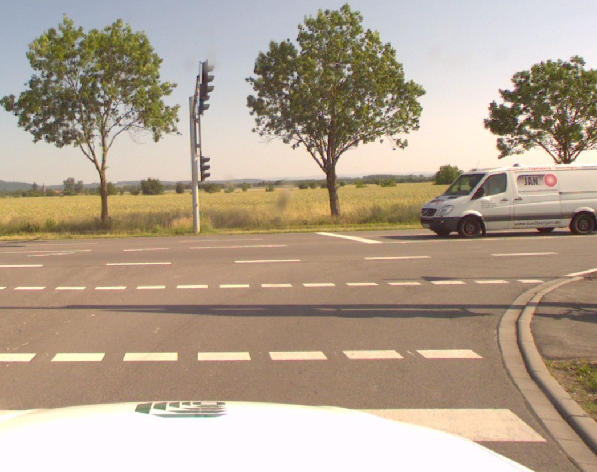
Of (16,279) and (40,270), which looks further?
(40,270)

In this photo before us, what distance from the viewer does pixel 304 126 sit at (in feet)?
112

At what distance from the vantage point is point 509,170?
1967 centimetres

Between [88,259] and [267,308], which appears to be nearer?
[267,308]

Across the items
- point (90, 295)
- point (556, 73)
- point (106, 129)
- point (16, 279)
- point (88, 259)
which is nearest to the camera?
point (90, 295)

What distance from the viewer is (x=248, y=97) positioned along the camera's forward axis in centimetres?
3479

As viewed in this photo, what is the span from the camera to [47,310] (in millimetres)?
7009

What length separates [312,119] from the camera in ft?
109

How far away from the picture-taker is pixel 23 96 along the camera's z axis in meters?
28.7

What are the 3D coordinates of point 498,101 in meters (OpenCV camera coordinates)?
(11.93, -8.39, 37.76)

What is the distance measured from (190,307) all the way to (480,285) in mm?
4703

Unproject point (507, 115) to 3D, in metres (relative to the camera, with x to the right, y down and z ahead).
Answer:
(12.36, -7.49, 37.53)

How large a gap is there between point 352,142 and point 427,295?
31794mm

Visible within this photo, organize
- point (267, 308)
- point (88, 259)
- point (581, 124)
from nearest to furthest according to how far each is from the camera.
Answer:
point (267, 308) < point (88, 259) < point (581, 124)

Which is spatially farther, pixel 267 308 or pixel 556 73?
pixel 556 73

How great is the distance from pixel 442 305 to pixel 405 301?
0.46 metres

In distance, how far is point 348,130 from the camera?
33461mm

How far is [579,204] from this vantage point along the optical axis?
793 inches

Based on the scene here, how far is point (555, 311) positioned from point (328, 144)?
2743 cm

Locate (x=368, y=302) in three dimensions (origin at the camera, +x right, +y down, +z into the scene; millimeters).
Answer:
(845, 864, 7958)

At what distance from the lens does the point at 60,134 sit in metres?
33.3

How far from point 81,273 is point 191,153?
14928 millimetres

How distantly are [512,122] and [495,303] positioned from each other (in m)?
32.7
